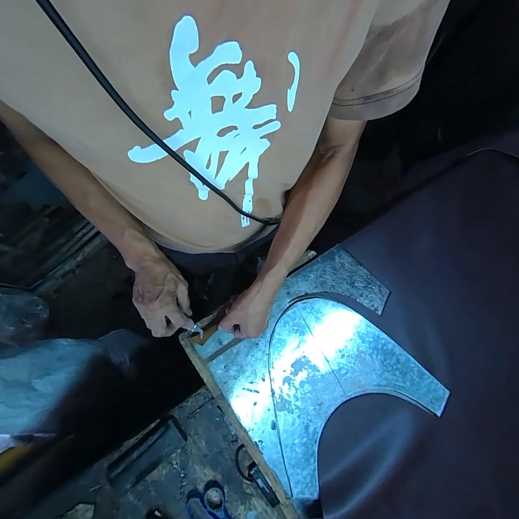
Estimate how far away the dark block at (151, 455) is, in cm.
44.3
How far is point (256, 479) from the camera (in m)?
0.434
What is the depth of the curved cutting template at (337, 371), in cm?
45.4
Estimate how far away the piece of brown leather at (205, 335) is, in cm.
43.5
